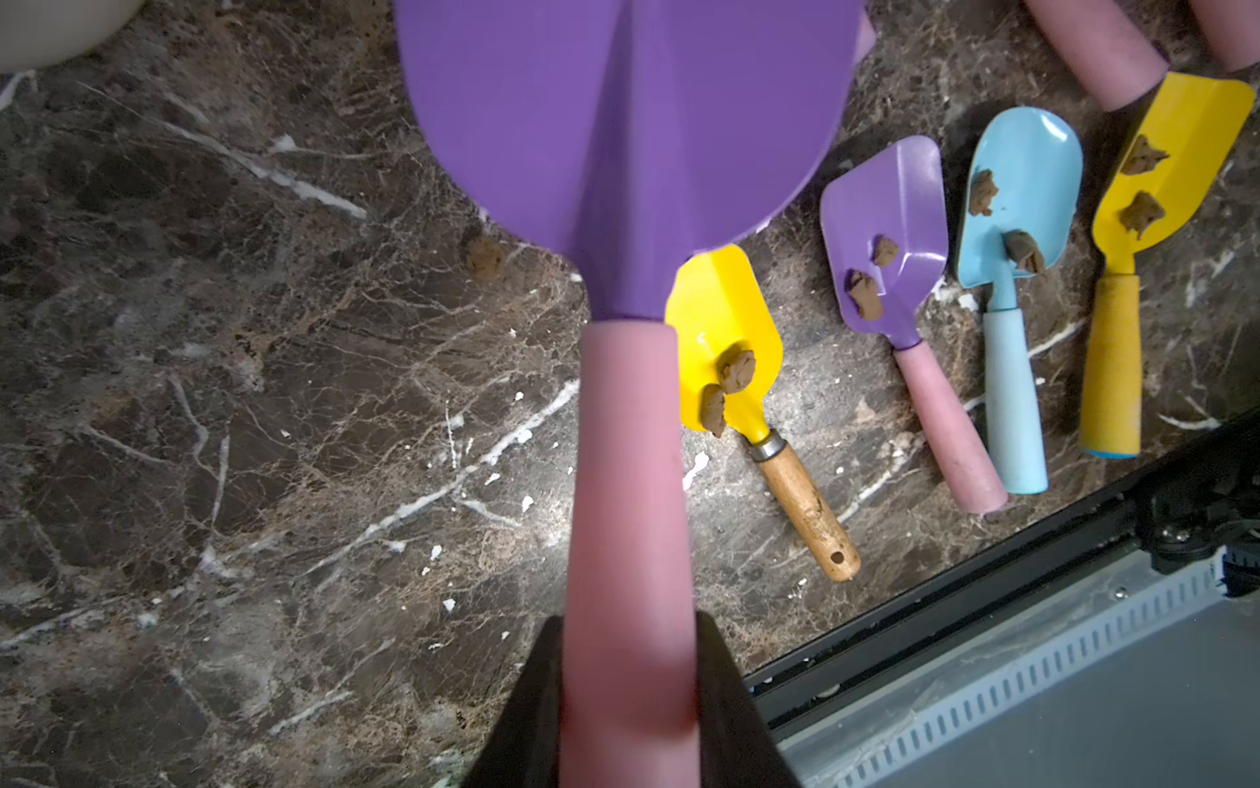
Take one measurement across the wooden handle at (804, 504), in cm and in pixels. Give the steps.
Physical size ≈ 7.8 cm
Opposite edges: (773, 456), (852, 577)
Size in the image = √((852 − 773)² + (577 − 456)²) = 145 px
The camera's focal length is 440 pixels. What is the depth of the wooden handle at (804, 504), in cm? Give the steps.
Depth = focal length × physical size ÷ size in the image = 440 × 7.8 ÷ 145 = 23.7 cm
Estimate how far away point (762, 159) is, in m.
0.075
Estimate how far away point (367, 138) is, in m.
0.202
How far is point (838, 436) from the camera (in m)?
0.267
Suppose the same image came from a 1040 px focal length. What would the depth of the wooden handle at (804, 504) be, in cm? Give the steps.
Depth = focal length × physical size ÷ size in the image = 1040 × 7.8 ÷ 145 = 55.9 cm
